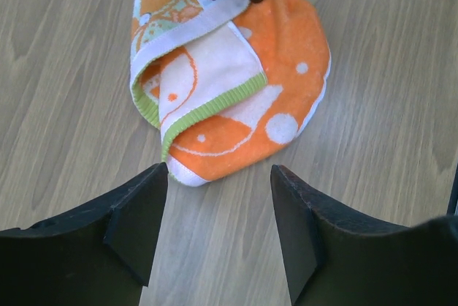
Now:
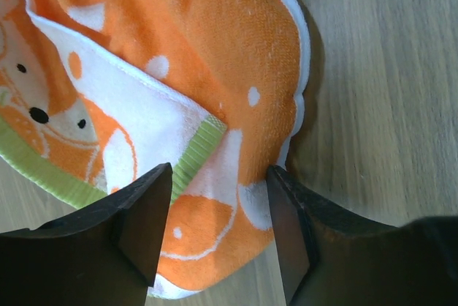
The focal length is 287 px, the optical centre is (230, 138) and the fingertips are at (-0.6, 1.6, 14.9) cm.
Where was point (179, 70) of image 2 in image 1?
[257, 39]
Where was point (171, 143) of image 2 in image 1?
[229, 77]
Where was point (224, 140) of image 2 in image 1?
[261, 90]
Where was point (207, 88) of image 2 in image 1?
[267, 57]
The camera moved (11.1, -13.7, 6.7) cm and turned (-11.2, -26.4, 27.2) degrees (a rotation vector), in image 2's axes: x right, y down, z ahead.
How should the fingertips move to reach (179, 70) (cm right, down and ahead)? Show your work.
In image 1: (257, 39)
Lens distortion: small
Corrected for the turn = (257, 39) rotated by (11.2, 26.4, -27.2) degrees = (332, -83)
Parallax in x = 332 - 179 = 153 px
Pixels from centre = 332 - 230 = 102 px
Depth = (focal length * move right - pixels from centre * move ahead) / parallax = (287 * 11.1 - 102 * 6.7) / 153 = (3185.7 - 683.4) / 153 = 2502.3 / 153 = 16.4 cm
Right of the camera = (x - centre x) * depth / focal length = (179 - 230) * 16.4 / 287 = -2.9 cm
Down from the camera = (y - centre y) * depth / focal length = (70 - 138) * 16.4 / 287 = -3.9 cm
From the fingertips = (right, down, depth) - fingertips = (-2.9, -3.9, 16.4) - (-0.6, 1.6, 14.9) = (-2.3, -5.5, 1.5) cm
Would the fingertips close on that exact spot? no
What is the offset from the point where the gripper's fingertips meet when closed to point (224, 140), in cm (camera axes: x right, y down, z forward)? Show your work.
In image 1: (261, 90)
Lens distortion: small
Corrected for the turn = (261, 90) rotated by (11.2, 26.4, -27.2) degrees = (365, -29)
Parallax in y = -29 - 140 = -169 px
Pixels from centre = -29 - 138 = -167 px
Depth = (focal length * move down - pixels from centre * move ahead) / parallax = (287 * (-13.7) - (-167) * 6.7) / (-169) = (-3931.9 - (-1118.9)) / (-169) = -2813 / (-169) = 16.6 cm
Right of the camera = (x - centre x) * depth / focal length = (224 - 230) * 16.6 / 287 = -0.3 cm
Down from the camera = (y - centre y) * depth / focal length = (140 - 138) * 16.6 / 287 = 0.1 cm
From the fingertips = (right, down, depth) - fingertips = (-0.3, 0.1, 16.6) - (-0.6, 1.6, 14.9) = (0.3, -1.5, 1.7) cm
Would the fingertips close on that exact spot? no
